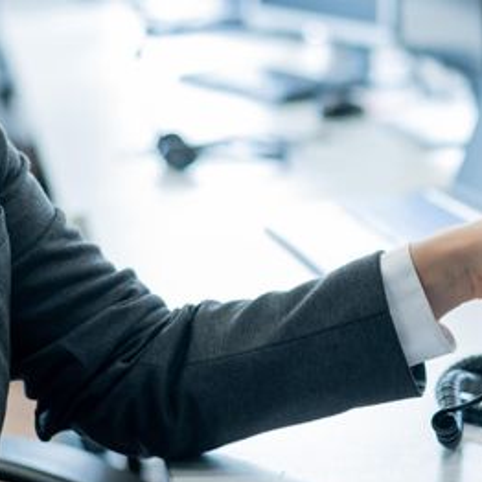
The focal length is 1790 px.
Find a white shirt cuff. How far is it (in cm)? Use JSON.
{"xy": [413, 309], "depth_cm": 123.8}
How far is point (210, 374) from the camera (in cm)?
126.8
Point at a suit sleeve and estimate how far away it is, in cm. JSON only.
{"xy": [181, 350], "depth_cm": 128.8}
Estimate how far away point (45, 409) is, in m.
1.33
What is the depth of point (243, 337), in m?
1.27
